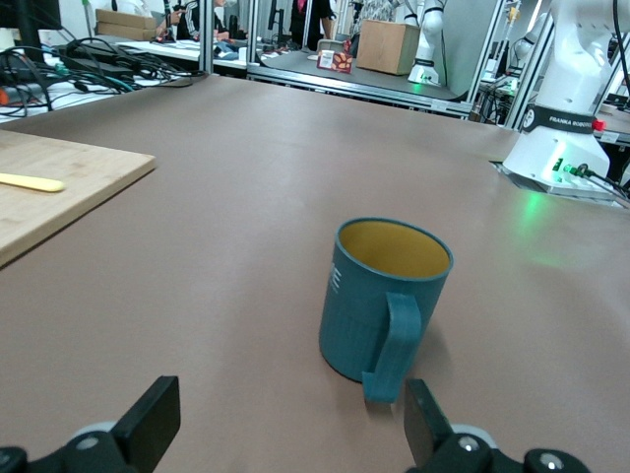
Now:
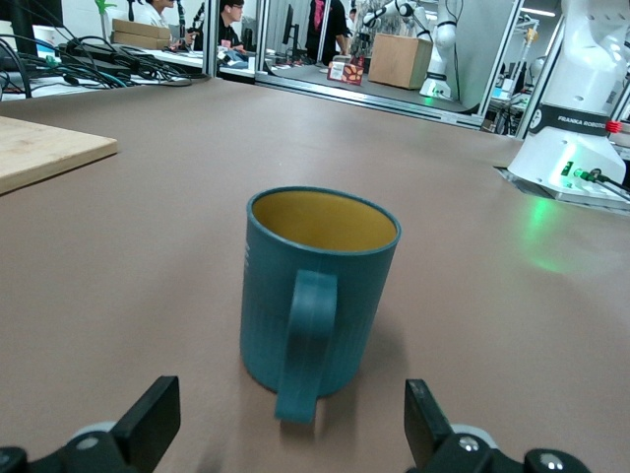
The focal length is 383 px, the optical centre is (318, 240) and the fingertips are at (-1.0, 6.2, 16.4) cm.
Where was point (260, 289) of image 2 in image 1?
[350, 305]
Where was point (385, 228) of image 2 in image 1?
[440, 254]
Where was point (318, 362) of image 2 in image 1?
[405, 360]
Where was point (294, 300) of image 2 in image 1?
[391, 318]
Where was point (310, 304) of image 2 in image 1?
[403, 320]
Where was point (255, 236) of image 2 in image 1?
[347, 265]
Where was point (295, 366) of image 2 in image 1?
[389, 363]
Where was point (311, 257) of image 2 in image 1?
[397, 283]
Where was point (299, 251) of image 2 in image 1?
[388, 279]
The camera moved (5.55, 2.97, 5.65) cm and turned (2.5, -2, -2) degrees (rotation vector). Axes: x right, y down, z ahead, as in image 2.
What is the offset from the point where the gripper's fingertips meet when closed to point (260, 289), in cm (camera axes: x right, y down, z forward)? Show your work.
Match in image 1: (350, 305)
Lens distortion: small
Without the rotation = (350, 305) rotated by (-2.5, 2, 2) degrees = (361, 324)
Parallax in x = 361 - 260 = 101 px
Pixels from centre = 361 - 318 = 43 px
Depth = (focal length * move right - pixels from centre * move ahead) / parallax = (383 * 5.55 - 43 * 5.65) / 101 = (2125.65 - 242.95) / 101 = 1882.7 / 101 = 18.6 cm
Right of the camera = (x - centre x) * depth / focal length = (260 - 318) * 18.6 / 383 = -2.8 cm
Down from the camera = (y - centre y) * depth / focal length = (289 - 240) * 18.6 / 383 = 2.4 cm
Offset = (right, down, depth) - fingertips = (-2.8, 2.4, 18.6) - (-1.0, 6.2, 16.4) = (-1.8, -3.8, 2.2) cm
Between the fingers? no
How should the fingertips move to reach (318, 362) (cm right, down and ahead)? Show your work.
Match in image 1: (405, 360)
Lens distortion: small
Without the rotation = (405, 360) rotated by (-2.5, 2, 2) degrees = (416, 383)
Parallax in x = 416 - 318 = 98 px
Pixels from centre = 416 - 318 = 98 px
Depth = (focal length * move right - pixels from centre * move ahead) / parallax = (383 * 5.55 - 98 * 5.65) / 98 = (2125.65 - 553.7) / 98 = 1571.95 / 98 = 16.0 cm
Right of the camera = (x - centre x) * depth / focal length = (318 - 318) * 16.0 / 383 = 0.0 cm
Down from the camera = (y - centre y) * depth / focal length = (362 - 240) * 16.0 / 383 = 5.1 cm
Offset = (right, down, depth) - fingertips = (0.0, 5.1, 16.0) - (-1.0, 6.2, 16.4) = (1.0, -1.1, -0.4) cm
Between the fingers? maybe
